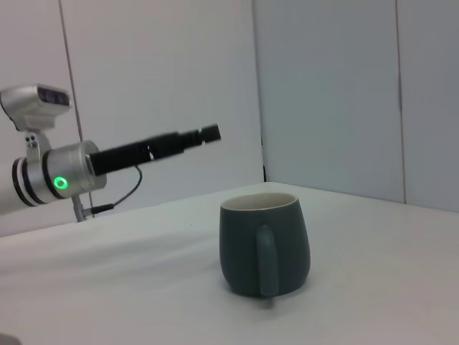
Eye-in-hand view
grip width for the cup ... 9 centimetres
